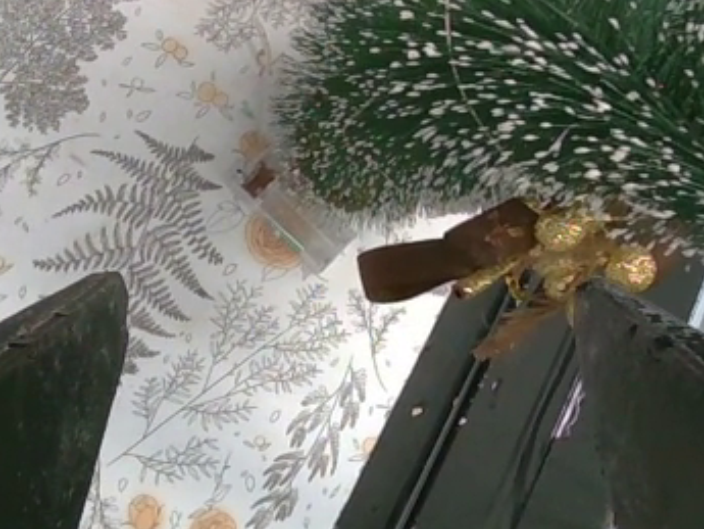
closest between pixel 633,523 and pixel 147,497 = pixel 633,523
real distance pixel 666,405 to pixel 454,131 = 9.4 cm
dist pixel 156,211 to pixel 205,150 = 4.8 cm
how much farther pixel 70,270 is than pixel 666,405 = 34.6 cm
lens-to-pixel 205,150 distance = 48.1 cm
